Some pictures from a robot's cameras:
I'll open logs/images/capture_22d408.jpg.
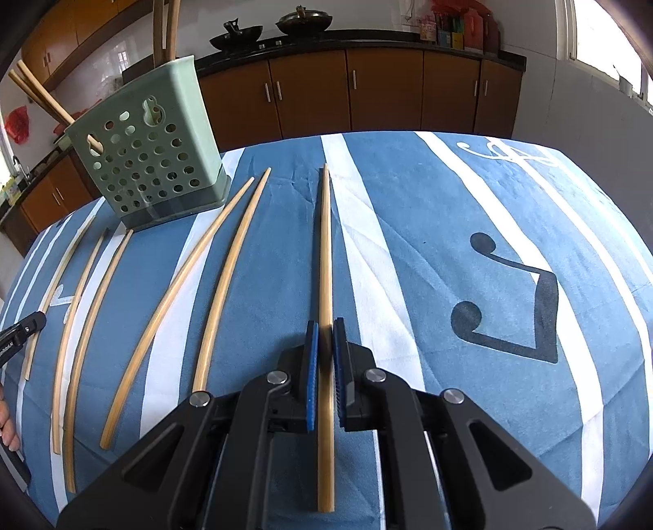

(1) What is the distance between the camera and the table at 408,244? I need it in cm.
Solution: about 16.5 cm
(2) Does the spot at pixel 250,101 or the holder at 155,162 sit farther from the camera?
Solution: the spot at pixel 250,101
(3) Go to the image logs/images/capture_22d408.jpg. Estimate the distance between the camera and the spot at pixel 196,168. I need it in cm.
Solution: about 18.4 cm
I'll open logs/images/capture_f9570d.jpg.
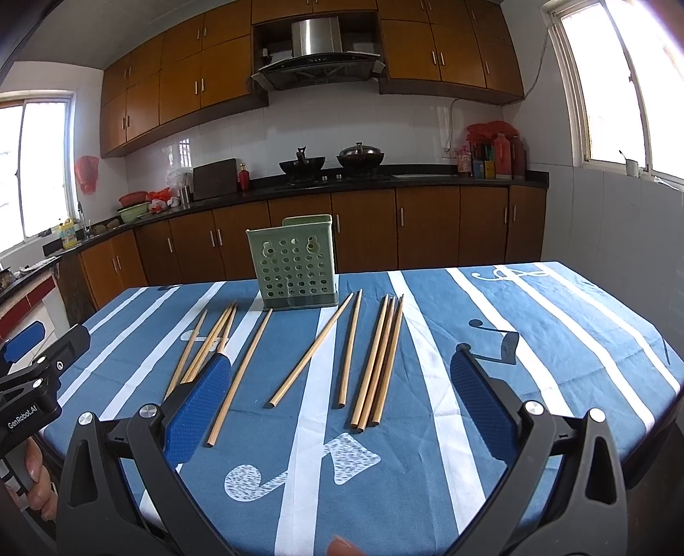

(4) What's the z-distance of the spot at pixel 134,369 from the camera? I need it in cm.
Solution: about 28.3 cm
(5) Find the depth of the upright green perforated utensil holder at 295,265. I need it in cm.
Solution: about 40.5 cm
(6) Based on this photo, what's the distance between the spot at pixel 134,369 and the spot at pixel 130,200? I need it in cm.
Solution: about 219.7 cm
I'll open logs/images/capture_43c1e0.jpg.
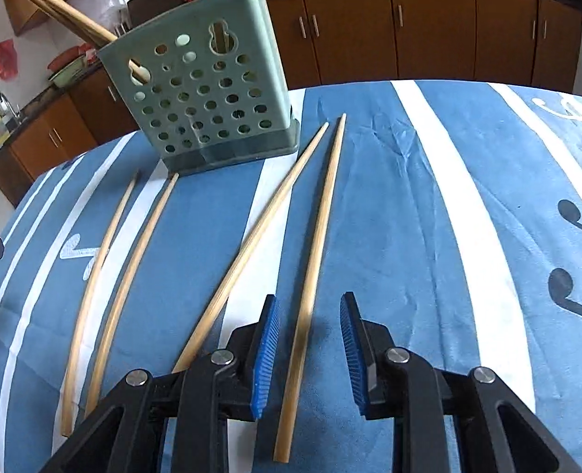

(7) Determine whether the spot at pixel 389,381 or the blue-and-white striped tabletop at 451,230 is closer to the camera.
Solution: the spot at pixel 389,381
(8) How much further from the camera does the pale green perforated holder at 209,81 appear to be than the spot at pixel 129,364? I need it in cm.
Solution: about 3.7 cm
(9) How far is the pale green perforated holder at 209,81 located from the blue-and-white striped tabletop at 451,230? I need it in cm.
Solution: about 19.0 cm
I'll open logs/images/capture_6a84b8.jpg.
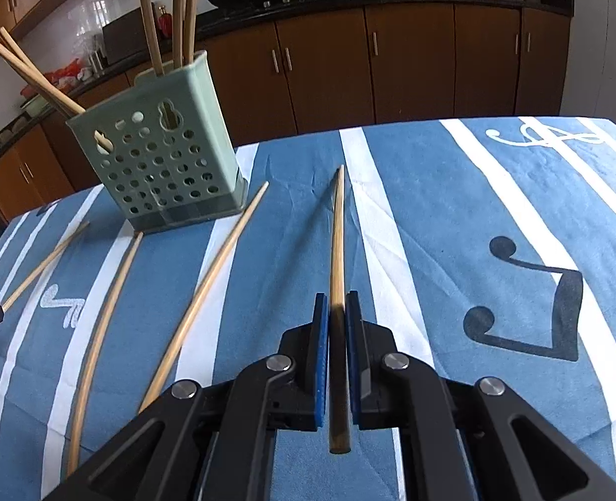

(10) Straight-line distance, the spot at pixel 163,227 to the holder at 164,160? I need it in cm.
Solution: about 7.7 cm
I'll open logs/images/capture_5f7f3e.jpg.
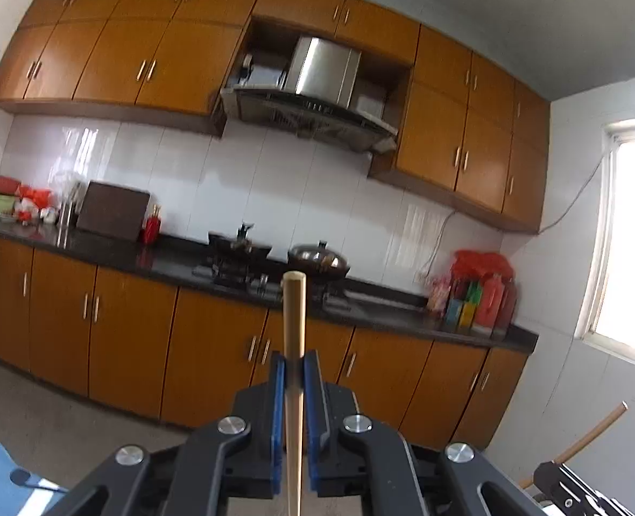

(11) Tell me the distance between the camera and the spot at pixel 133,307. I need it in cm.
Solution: about 119.0 cm
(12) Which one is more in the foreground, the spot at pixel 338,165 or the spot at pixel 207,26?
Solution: the spot at pixel 207,26
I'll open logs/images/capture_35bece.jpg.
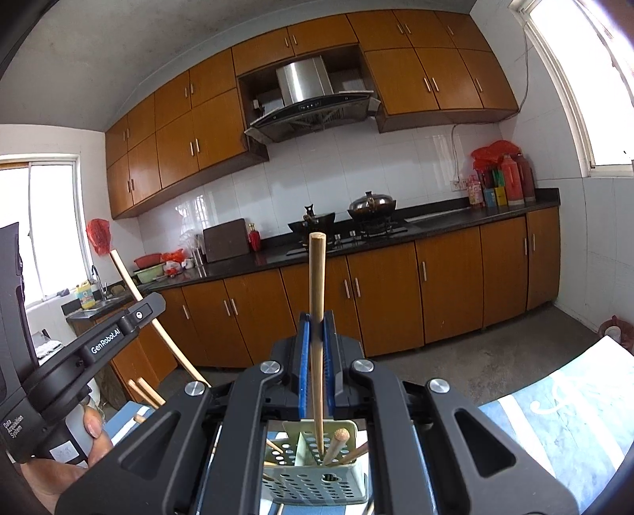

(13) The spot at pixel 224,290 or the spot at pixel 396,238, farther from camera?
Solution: the spot at pixel 224,290
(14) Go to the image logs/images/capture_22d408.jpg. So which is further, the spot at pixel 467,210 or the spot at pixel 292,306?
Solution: the spot at pixel 467,210
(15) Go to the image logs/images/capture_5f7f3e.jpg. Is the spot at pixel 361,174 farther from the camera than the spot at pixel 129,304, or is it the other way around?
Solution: the spot at pixel 361,174
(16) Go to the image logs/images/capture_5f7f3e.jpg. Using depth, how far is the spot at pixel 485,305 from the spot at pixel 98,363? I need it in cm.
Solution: about 203.0 cm
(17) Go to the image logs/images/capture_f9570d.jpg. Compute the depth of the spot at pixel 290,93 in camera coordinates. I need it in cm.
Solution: about 167.4 cm
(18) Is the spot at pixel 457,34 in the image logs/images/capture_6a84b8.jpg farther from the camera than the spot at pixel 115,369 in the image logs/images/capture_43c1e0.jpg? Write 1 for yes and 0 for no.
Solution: 1
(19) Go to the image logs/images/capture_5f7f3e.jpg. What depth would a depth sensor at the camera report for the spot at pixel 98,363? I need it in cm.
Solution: about 117.6 cm
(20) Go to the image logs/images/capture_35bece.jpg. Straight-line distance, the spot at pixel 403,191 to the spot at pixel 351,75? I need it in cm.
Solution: about 104.3 cm
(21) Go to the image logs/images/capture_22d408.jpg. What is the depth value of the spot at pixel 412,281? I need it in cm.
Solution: about 14.5 cm
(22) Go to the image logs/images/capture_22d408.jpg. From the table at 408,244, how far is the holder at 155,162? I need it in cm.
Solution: about 21.4 cm
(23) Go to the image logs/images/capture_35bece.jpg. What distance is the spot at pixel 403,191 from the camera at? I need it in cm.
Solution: about 169.2 cm
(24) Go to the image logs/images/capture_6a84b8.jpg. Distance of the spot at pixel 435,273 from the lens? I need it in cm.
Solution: about 19.4 cm
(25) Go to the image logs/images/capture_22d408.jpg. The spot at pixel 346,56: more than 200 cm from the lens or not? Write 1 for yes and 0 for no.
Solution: 0
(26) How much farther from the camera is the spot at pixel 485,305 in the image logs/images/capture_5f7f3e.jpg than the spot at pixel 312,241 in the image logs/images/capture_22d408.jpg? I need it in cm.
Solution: 154.9 cm
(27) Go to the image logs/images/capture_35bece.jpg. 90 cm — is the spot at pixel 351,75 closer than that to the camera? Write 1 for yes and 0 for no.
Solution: 0
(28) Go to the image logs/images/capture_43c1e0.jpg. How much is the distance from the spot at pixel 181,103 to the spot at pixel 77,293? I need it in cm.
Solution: about 17.9 cm
